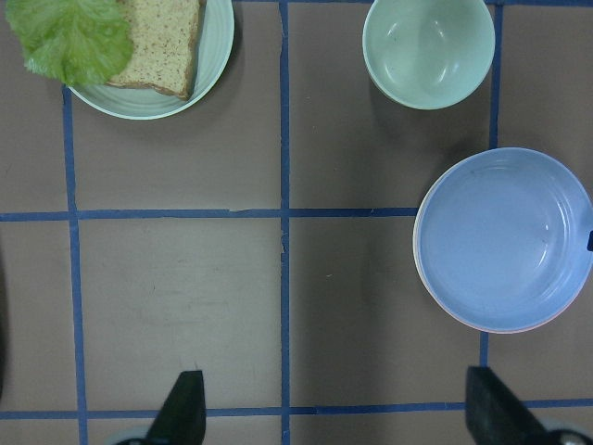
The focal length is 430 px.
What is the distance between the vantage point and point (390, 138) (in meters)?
0.495

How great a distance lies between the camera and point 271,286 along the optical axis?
50.6cm

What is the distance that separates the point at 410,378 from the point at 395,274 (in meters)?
0.130

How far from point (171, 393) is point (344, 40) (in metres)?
0.447

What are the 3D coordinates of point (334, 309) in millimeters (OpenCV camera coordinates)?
(42, 101, 511)

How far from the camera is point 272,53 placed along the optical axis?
0.482 metres

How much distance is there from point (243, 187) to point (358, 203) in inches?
5.29

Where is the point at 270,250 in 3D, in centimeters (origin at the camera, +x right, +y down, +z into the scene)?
(-3.4, 3.1, 50.2)

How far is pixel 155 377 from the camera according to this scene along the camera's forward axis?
510 mm

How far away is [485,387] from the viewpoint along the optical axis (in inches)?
5.11

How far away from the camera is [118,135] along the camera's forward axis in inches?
19.05

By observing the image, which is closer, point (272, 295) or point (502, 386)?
point (502, 386)

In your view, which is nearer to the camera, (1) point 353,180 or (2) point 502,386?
(2) point 502,386

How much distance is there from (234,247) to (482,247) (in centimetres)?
29.0

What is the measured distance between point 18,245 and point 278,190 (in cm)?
30.4

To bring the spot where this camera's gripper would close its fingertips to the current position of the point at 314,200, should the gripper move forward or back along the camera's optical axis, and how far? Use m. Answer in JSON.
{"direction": "forward", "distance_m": 0.338}

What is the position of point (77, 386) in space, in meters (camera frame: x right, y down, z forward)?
(-0.263, 0.192, 0.508)

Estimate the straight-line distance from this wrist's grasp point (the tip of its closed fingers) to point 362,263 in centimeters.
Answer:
35.3

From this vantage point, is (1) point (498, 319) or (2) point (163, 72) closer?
(2) point (163, 72)

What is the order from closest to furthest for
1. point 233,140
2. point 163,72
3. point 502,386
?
point 502,386 < point 163,72 < point 233,140

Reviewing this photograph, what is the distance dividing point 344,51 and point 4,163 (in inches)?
15.89

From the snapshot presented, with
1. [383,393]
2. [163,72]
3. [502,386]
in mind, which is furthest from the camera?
[383,393]

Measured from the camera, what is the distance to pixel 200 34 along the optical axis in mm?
469

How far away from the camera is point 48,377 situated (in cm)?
50.6

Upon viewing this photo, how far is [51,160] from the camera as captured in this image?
1.588 ft

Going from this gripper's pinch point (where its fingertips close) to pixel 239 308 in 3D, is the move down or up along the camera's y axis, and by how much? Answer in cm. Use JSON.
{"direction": "down", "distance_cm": 4.2}

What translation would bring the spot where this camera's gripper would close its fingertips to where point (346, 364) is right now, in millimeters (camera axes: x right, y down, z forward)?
(45, 112, 358)
